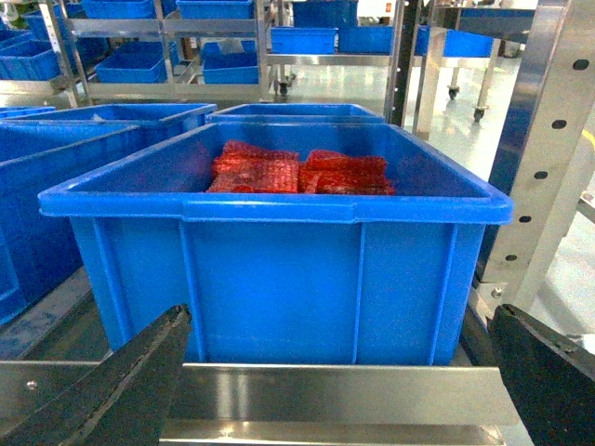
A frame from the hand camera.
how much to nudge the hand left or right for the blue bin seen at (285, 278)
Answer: 2.5 centimeters left
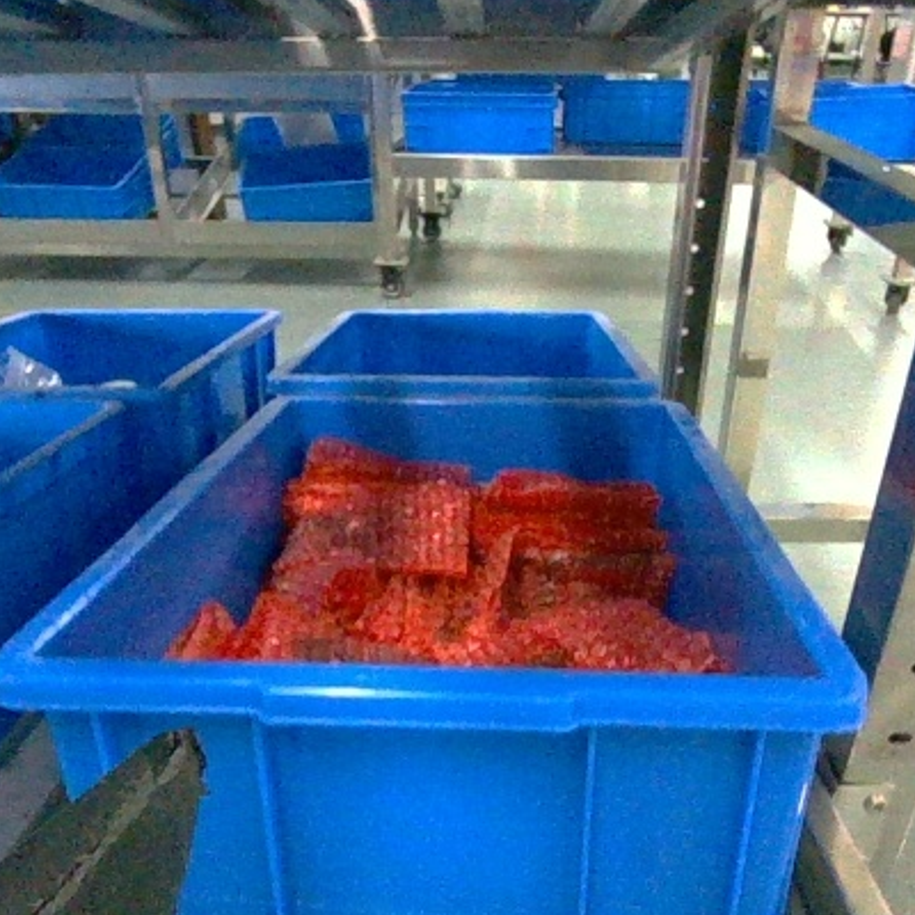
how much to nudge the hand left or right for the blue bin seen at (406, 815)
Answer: 4.2 centimeters left
